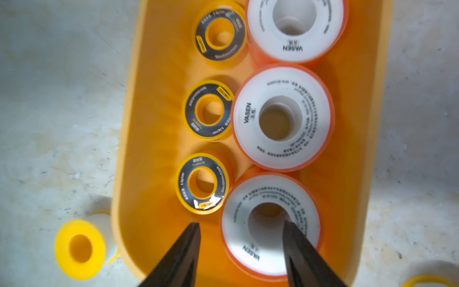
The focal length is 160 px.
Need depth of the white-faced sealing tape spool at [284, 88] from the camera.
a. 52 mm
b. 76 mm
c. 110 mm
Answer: c.
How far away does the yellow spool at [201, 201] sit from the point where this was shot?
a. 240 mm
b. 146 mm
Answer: b.
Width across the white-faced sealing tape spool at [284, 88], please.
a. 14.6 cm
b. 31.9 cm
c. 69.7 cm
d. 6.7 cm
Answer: d.
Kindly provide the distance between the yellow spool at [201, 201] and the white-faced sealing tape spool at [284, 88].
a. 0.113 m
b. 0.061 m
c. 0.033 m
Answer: a.
